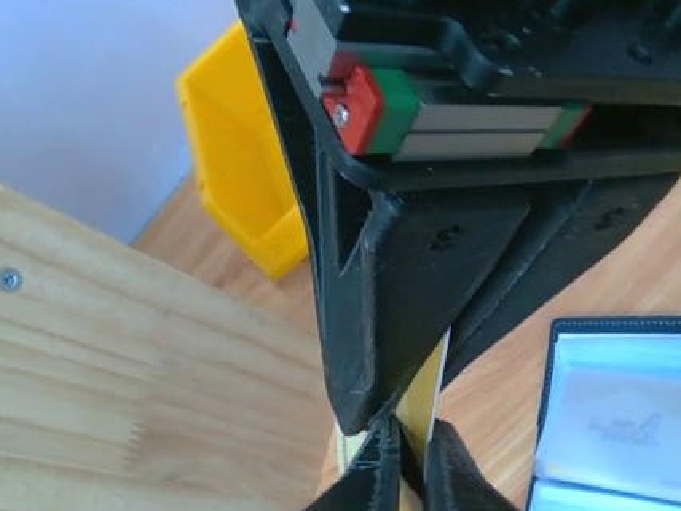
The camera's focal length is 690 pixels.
the card holder @ x=640, y=497 lateral side: right
